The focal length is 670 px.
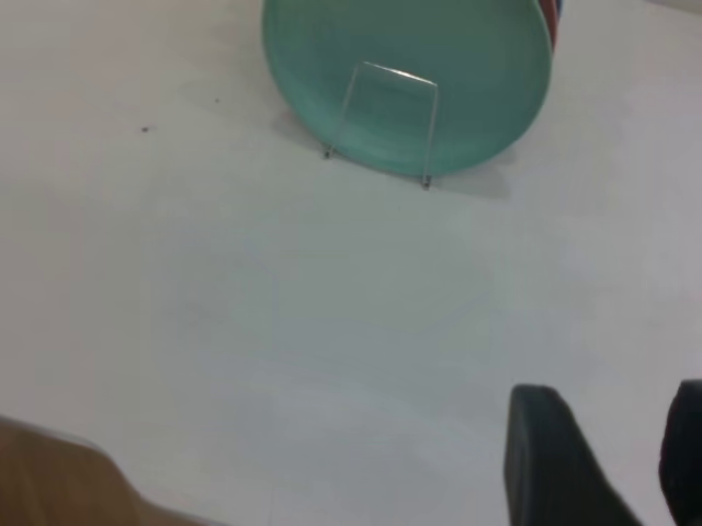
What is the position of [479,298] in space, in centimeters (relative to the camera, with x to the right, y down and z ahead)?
(9.9, 2.2, 49.2)

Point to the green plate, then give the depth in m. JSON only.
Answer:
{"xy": [461, 66], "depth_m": 0.510}

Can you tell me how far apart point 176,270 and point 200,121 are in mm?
142

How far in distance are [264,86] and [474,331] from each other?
10.96 inches

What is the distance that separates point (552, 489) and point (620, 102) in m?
0.591

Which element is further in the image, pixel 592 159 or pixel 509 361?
pixel 592 159

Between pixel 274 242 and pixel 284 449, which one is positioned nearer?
pixel 284 449

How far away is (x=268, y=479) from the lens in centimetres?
41.4

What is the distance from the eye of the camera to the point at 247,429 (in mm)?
428

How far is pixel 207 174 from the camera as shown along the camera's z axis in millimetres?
526

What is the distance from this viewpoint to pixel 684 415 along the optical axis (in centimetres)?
12.2

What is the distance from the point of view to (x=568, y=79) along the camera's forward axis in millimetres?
618

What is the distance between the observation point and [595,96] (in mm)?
609

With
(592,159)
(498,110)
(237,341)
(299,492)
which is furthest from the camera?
(592,159)

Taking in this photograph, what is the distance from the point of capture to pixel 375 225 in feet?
1.695

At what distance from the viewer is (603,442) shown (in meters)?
0.446

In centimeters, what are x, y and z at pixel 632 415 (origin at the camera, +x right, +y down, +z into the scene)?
(19.5, 10.0, 45.7)

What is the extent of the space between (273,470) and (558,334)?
22.3cm
